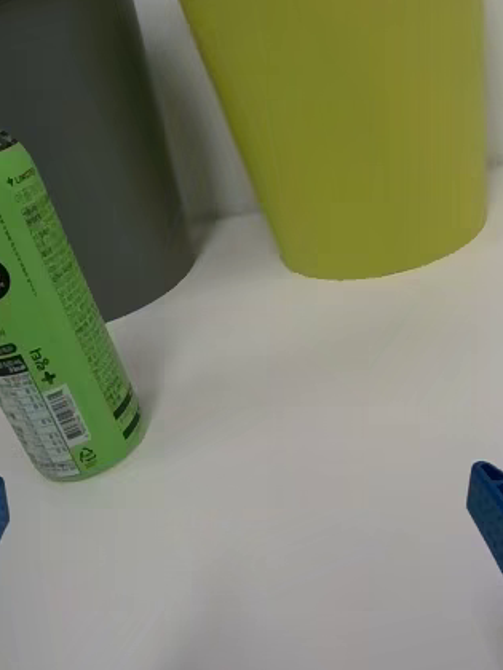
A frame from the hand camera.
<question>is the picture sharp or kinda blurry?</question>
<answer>it's a bit soft and grainy, though the main objects are still easy to make out.</answer>
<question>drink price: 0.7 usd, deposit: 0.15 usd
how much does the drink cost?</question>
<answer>0.7 usd</answer>
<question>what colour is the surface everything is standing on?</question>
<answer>white or off-white</answer>
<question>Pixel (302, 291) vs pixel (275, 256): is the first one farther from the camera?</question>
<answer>Nope.</answer>
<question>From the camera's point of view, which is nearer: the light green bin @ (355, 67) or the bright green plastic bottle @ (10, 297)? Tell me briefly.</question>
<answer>The bright green plastic bottle is the nearer one.</answer>
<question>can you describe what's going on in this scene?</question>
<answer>a printed can-shaped container stands on a smooth surface near two larger bin-like containers. parts of the gripper poke in at the left and right edges, and the middle of the surface is empty.</answer>
